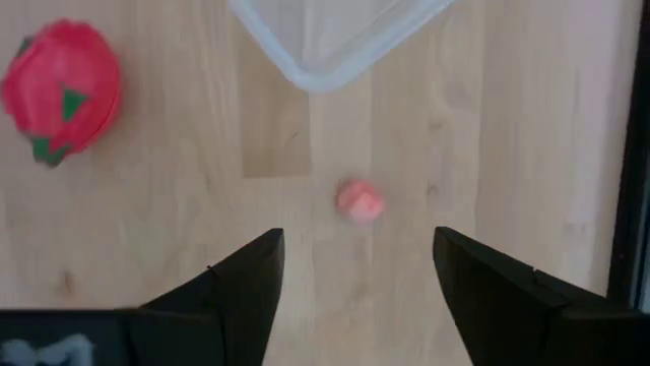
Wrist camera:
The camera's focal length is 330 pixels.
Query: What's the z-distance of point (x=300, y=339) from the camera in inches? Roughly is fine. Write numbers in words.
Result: Ten inches.
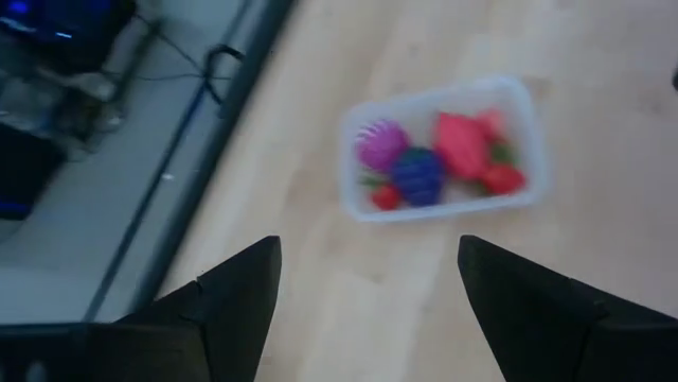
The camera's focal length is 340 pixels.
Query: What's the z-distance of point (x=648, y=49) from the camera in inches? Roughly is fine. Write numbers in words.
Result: Thirteen inches.
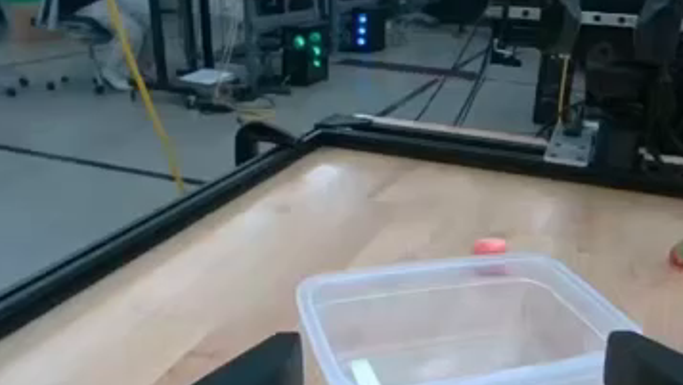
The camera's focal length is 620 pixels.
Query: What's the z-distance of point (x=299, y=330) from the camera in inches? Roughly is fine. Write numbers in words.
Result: Sixteen inches.
